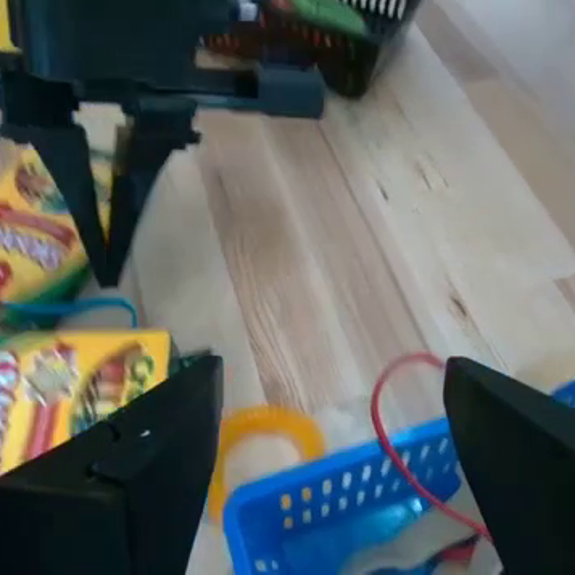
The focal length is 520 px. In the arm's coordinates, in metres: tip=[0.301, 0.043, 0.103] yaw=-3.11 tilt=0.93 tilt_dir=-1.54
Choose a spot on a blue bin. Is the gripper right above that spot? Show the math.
Blue bin: pixel (379, 488)
Going straight down, the gripper lands at: (318, 460)
Error right in the picture: about 0.024 m
Error up in the picture: about -0.002 m
Picture right, in the arm's axes = (cos(yaw), sin(yaw)) = (cos(-3.11), sin(-3.11)) = (-1.000, -0.032)
Picture up, in the arm's axes = (-sin(yaw), cos(yaw)) = (0.032, -1.000)
Move = error right * picture right + error up * picture up = 0.024 * (-1.000, -0.032) + (-0.002) * (0.032, -1.000) = (-0.024, 0.001) m
Target = tip + move = (0.301, 0.043) + (-0.024, 0.001) = (0.277, 0.044) m
Length of the move = sqrt((-0.024)^2 + 0.001^2) = 0.024 m
Lined up (within 0.02 m)? 0.024 >= 0.02, so no
